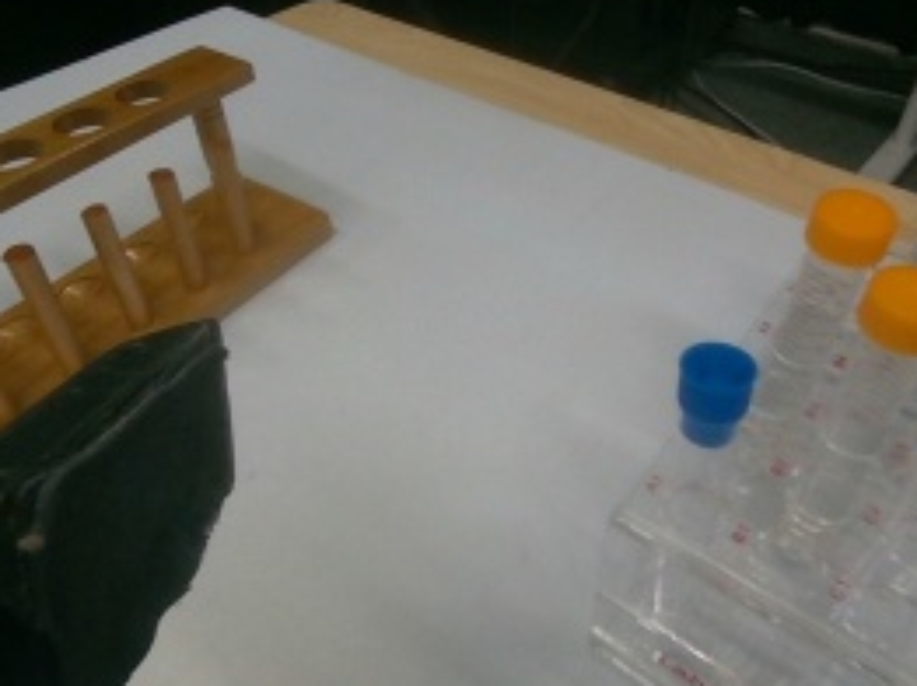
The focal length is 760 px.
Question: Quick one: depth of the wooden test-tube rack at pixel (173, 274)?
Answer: Approximately 340 mm.

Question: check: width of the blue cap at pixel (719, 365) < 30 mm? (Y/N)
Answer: Y

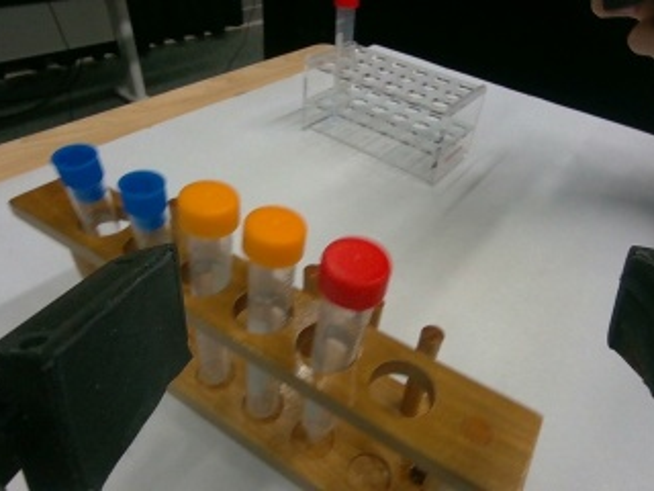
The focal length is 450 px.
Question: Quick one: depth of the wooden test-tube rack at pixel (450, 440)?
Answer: Approximately 137 mm.

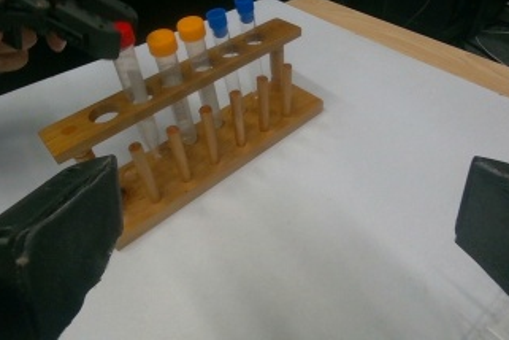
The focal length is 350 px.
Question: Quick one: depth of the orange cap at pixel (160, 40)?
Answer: Approximately 243 mm.

